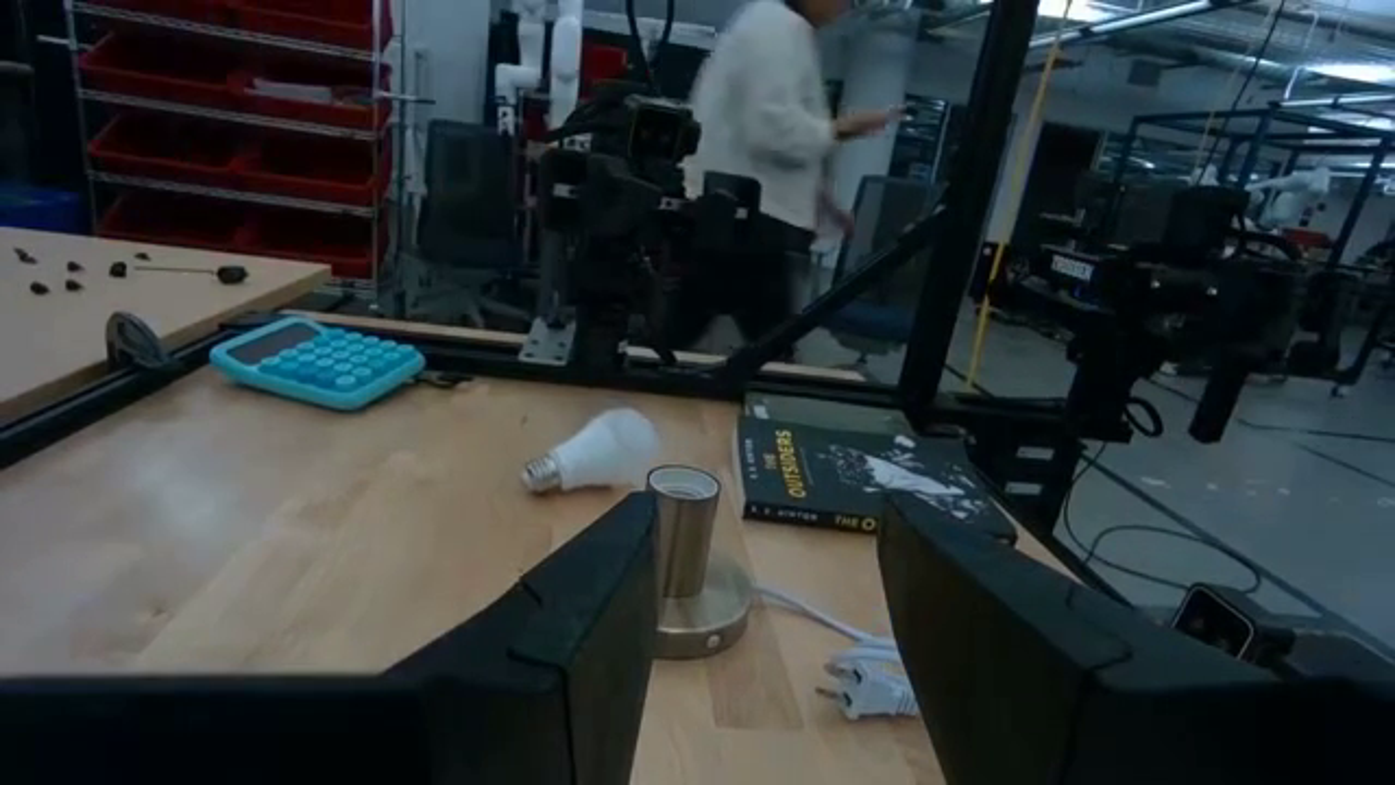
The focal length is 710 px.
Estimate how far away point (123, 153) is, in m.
2.344
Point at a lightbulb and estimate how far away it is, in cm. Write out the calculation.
Pixel: (607, 456)
Endpoints: (548, 454), (656, 443)
Size in pixels = sqrt((656 - 548)^2 + (454 - 443)^2) = 109 px
True size: about 8.1 cm
Depth = focal length * true size / size in pixels = 710 * 8.1 / 109 = 52.8 cm
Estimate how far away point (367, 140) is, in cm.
258.5
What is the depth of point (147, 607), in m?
0.332
